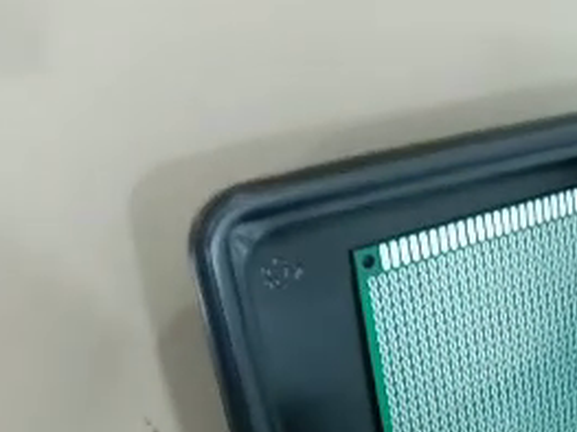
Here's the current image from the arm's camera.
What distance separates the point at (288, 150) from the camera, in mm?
About 154 millimetres.
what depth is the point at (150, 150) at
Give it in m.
About 0.142 metres.
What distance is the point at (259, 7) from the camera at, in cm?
About 14.8 centimetres.
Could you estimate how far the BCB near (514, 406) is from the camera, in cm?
About 18.0 centimetres.
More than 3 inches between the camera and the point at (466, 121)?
Yes.
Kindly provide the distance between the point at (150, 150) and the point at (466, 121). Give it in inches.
About 2.7 inches.
